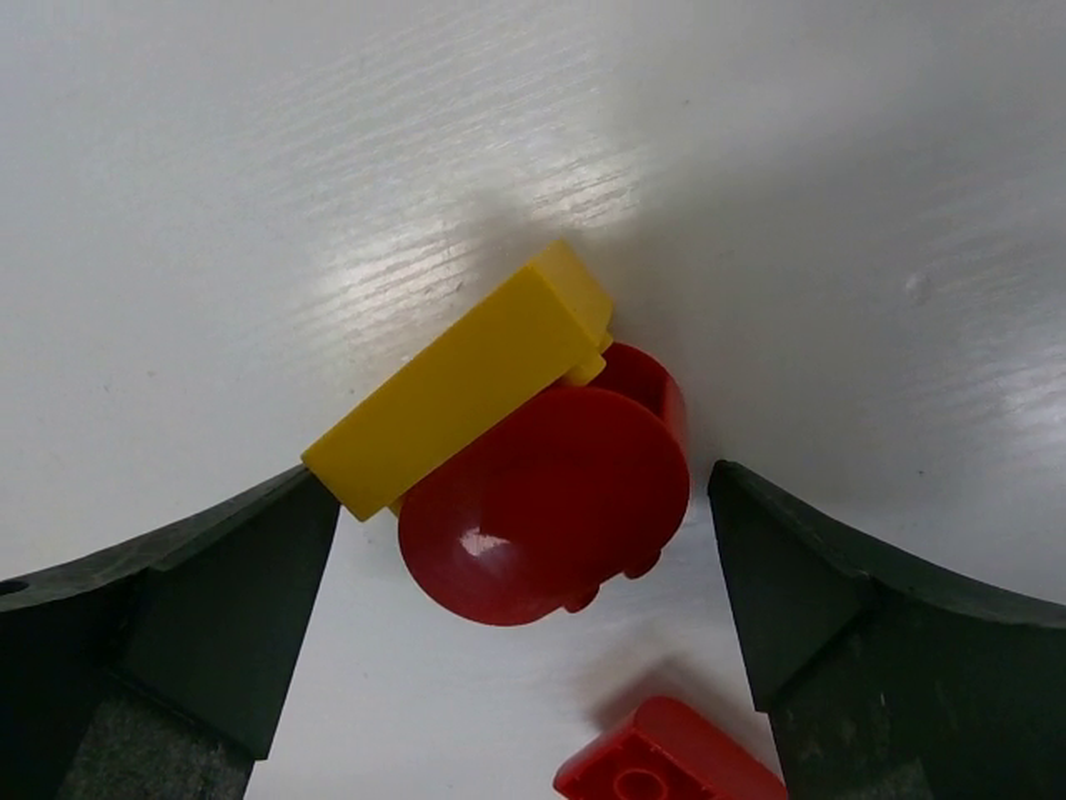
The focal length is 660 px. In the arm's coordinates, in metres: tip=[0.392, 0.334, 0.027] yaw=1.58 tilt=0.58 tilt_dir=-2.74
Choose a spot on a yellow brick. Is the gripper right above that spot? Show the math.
Yellow brick: at (535, 334)
Spot straight below the gripper: (521, 479)
Error right in the image ≈ 0.011 m
Error up in the image ≈ 0.041 m
Image right, in the arm's axes = (cos(yaw), sin(yaw)) = (cos(1.58), sin(1.58)) = (-0.009, 1.000)
Image up, in the arm's axes = (-sin(yaw), cos(yaw)) = (-1.000, -0.009)
Move = error right · image right + error up · image up = 0.011 · (-0.009, 1.000) + 0.041 · (-1.000, -0.009) = (-0.041, 0.011) m
Goal = tip + move = (0.392, 0.334) + (-0.041, 0.011) = (0.351, 0.345) m
Distance to move = √((-0.041)² + 0.011²) = 0.042 m
Lined up (within 0.02 m)? 0.042 ≥ 0.02, so no
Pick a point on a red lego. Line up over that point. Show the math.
Red lego: at (663, 754)
Spot straight below the gripper: (521, 479)
Error right in the image ≈ 0.037 m
Error up in the image ≈ -0.060 m
Image right, in the arm's axes = (cos(yaw), sin(yaw)) = (cos(1.58), sin(1.58)) = (-0.009, 1.000)
Image up, in the arm's axes = (-sin(yaw), cos(yaw)) = (-1.000, -0.009)
Move = error right · image right + error up · image up = 0.037 · (-0.009, 1.000) + (-0.060) · (-1.000, -0.009) = (0.060, 0.038) m
Goal = tip + move = (0.392, 0.334) + (0.060, 0.038) = (0.452, 0.372) m
Distance to move = √(0.060² + 0.038²) = 0.071 m
Lined up already (within 0.02 m)? 0.071 ≥ 0.02, so no
